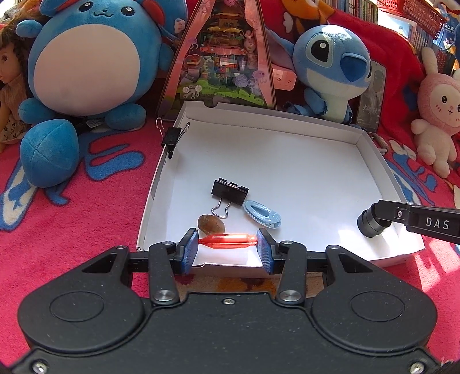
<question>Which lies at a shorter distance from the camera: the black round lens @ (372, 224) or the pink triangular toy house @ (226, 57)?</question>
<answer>the black round lens</answer>
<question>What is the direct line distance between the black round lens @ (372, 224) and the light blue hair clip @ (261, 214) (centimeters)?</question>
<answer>about 12.8 centimeters</answer>
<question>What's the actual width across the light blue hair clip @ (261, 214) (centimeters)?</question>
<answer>about 1.7 centimeters</answer>
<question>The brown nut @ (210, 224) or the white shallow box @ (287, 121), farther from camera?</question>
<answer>the white shallow box</answer>
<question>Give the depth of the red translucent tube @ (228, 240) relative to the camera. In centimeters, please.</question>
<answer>about 15.1 centimeters</answer>
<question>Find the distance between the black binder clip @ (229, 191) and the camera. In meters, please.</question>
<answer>about 0.205 meters</answer>
